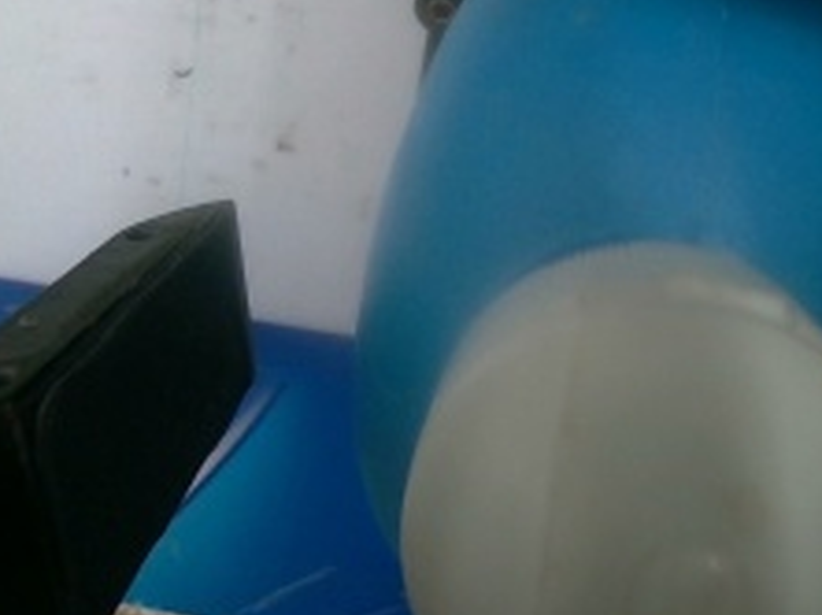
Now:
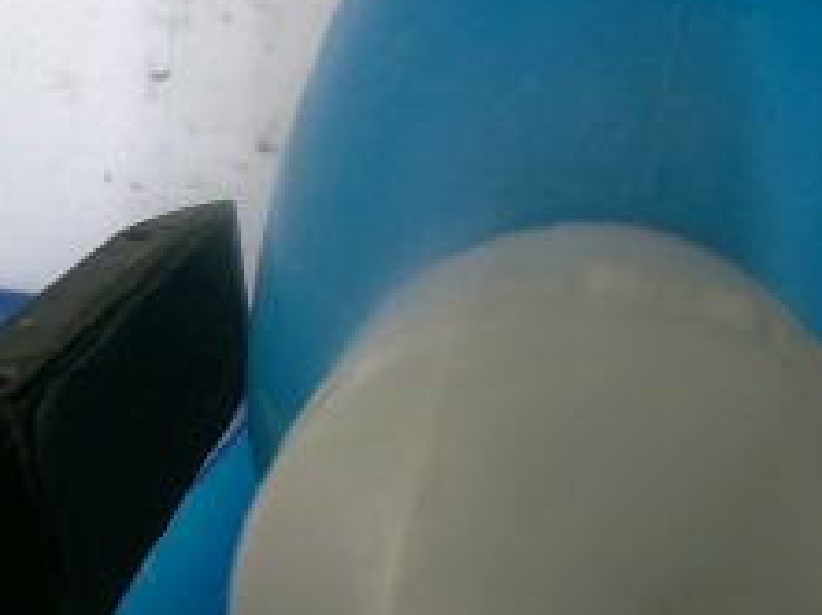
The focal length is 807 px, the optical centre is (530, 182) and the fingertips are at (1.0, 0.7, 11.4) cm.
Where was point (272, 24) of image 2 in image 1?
[296, 26]
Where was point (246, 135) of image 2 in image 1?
[266, 134]
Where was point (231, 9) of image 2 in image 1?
[256, 10]
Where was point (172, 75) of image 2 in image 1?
[195, 73]
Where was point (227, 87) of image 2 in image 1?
[249, 86]
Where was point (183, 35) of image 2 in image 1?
[207, 34]
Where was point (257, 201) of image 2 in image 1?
[272, 204]
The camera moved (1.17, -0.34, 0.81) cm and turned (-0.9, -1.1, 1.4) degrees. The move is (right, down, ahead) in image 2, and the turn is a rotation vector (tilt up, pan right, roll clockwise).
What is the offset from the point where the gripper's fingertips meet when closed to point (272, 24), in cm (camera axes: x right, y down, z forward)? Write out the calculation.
In image 1: (296, 26)
Lens distortion: small
Corrected for the turn = (296, 26) rotated by (0.9, 1.1, -1.4) degrees = (308, 19)
Shift in x = 308 − 272 = 36 px
Pixels from centre = 308 − 530 = -222 px
Depth = (focal length × move right − pixels from centre × move ahead) / shift = (807 × 1.17 − (-222) × 0.81) / 36 = (944.19 − (-179.82)) / 36 = 1124.01 / 36 = 31.2 cm
Right of the camera = (x − centre x) × depth / focal length = (272 − 530) × 31.2 / 807 = -10.0 cm
Down from the camera = (y − centre y) × depth / focal length = (24 − 182) × 31.2 / 807 = -6.1 cm
Offset = (right, down, depth) − fingertips = (-10.0, -6.1, 31.2) − (1.0, 0.7, 11.4) = (-11.0, -6.8, 19.8) cm
Between the fingers? no
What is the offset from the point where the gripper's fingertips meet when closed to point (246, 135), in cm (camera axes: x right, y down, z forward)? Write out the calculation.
In image 1: (266, 134)
Lens distortion: small
Corrected for the turn = (266, 134) rotated by (0.9, 1.1, -1.4) degrees = (282, 128)
Shift in x = 282 − 246 = 36 px
Pixels from centre = 282 − 530 = -248 px
Depth = (focal length × move right − pixels from centre × move ahead) / shift = (807 × 1.17 − (-248) × 0.81) / 36 = (944.19 − (-200.88)) / 36 = 1145.07 / 36 = 31.8 cm
Right of the camera = (x − centre x) × depth / focal length = (246 − 530) × 31.8 / 807 = -11.2 cm
Down from the camera = (y − centre y) × depth / focal length = (135 − 182) × 31.8 / 807 = -1.9 cm
Offset = (right, down, depth) − fingertips = (-11.2, -1.9, 31.8) − (1.0, 0.7, 11.4) = (-12.2, -2.6, 20.4) cm
Between the fingers? no
